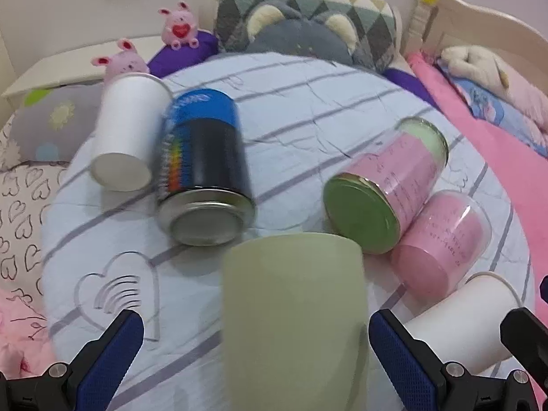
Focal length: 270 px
To push the blue-black can at (x=205, y=198) toward the pink jar at (x=446, y=238), should I put my hand on the left or right side of the blue-black can at (x=205, y=198), as seen from the camera? Format: JSON
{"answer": "left"}
Turning the picture 90 degrees clockwise into portrait, which half would hold the pink jar at (x=446, y=238), the bottom or top? Format: JSON
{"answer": "bottom"}
